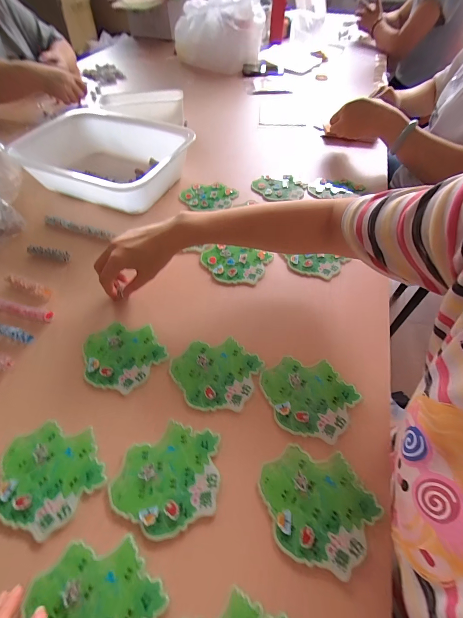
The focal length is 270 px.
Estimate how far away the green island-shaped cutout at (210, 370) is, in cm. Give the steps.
Edges: (169, 368), (261, 368)
Real size ~ 11.8 cm
Size in pixels = 261 - 169 = 92 px
Distance from the camera = focal length * real size / size in pixels = 270 * 11.8 / 92 = 34.6 cm
